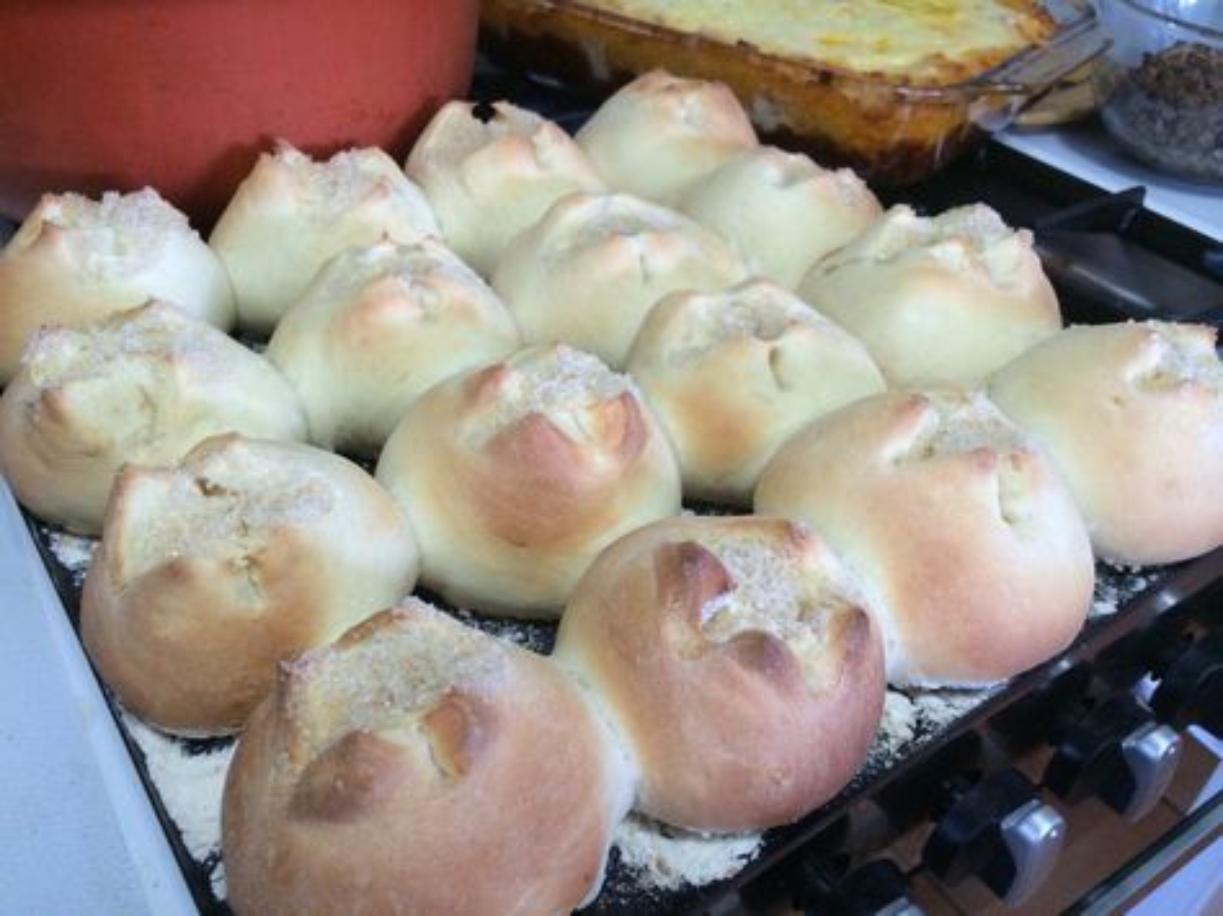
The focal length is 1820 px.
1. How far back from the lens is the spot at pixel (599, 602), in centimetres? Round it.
~47 cm.
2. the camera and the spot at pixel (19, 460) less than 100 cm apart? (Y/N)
Y.
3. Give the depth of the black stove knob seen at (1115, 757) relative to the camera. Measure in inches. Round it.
~20 in.
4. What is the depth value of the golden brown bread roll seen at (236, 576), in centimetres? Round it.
~46 cm.
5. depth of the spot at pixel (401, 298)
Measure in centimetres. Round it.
~55 cm.
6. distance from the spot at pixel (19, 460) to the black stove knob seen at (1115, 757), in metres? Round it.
~0.32 m.
